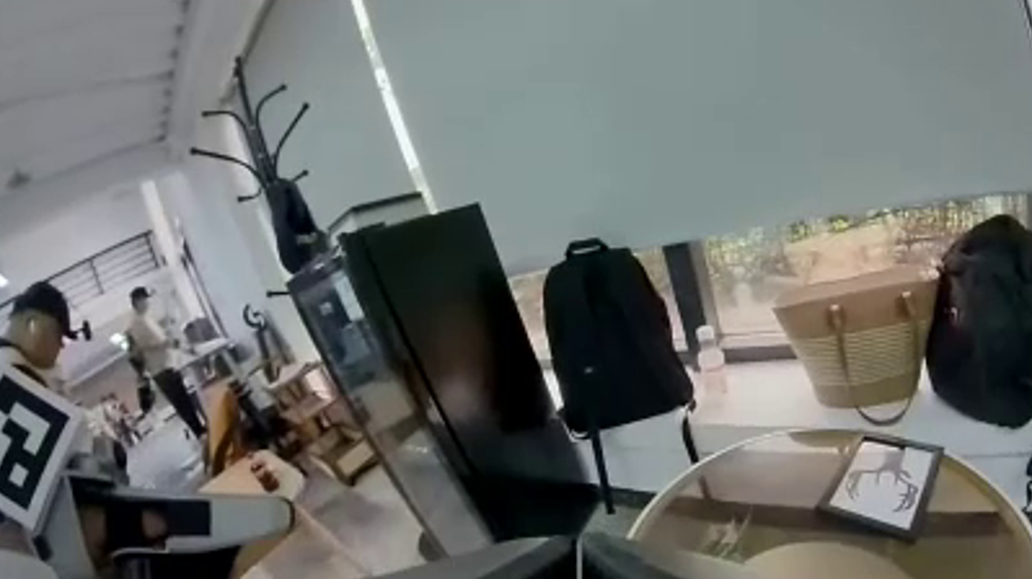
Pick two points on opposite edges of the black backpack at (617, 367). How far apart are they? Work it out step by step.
Physical span ≈ 33.5 cm
Opposite edges: (561, 387), (673, 348)
Span in the image = sqrt((673 - 561)^2 + (387 - 348)^2) = 119 px
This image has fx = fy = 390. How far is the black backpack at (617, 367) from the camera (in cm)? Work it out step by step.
Distance from the camera = focal length * physical span / span in the image = 390 * 33.5 / 119 = 109.8 cm
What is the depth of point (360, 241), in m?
0.758
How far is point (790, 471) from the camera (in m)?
0.650
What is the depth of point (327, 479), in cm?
228.8
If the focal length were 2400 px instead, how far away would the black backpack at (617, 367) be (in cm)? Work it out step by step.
Distance from the camera = focal length * physical span / span in the image = 2400 * 33.5 / 119 = 675.6 cm
